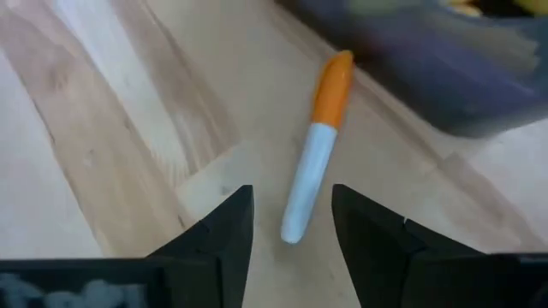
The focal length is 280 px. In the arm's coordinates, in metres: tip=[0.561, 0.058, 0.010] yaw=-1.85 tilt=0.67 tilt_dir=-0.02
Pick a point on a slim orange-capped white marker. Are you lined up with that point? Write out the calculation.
Slim orange-capped white marker: at (314, 162)
Going straight down, the gripper lands at: (300, 202)
Gap right in the image ~ 0.007 m
Gap up in the image ~ 0.016 m
Image right, in the arm's axes = (cos(yaw), sin(yaw)) = (cos(-1.85), sin(-1.85)) = (-0.276, -0.961)
Image up, in the arm's axes = (-sin(yaw), cos(yaw)) = (0.961, -0.276)
Move = gap right * image right + gap up * image up = 0.007 * (-0.276, -0.961) + 0.016 * (0.961, -0.276) = (0.013, -0.011) m
Target = tip + move = (0.561, 0.058) + (0.013, -0.011) = (0.574, 0.047) m
Length of the move = sqrt(0.013**2 + (-0.011)**2) = 0.017 m
Lined up (within 0.02 m)? 0.017 < 0.02, so yes
